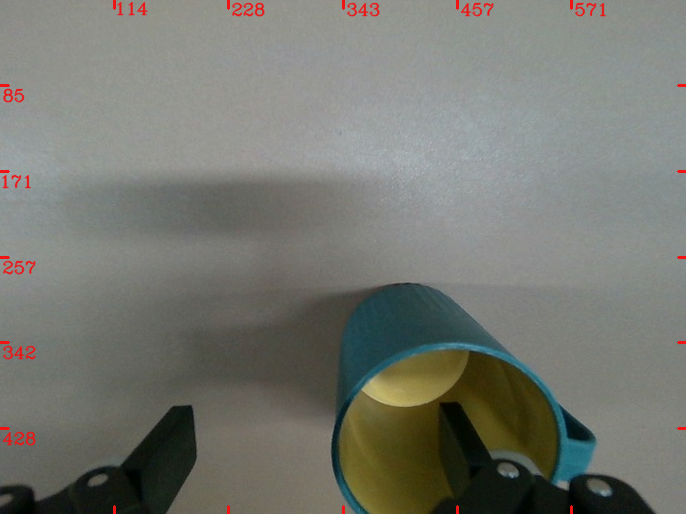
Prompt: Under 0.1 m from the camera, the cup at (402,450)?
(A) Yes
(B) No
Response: B

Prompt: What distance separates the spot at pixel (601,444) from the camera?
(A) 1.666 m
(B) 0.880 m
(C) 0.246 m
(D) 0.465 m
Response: C

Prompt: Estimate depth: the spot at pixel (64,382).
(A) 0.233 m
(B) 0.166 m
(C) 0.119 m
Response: A

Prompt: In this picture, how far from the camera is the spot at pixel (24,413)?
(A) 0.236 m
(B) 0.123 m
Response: A

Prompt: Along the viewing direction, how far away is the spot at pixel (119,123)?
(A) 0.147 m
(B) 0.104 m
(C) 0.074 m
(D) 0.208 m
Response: D

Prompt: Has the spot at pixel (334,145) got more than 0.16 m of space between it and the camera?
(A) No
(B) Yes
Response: B

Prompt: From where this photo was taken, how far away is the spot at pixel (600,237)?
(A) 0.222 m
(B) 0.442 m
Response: A

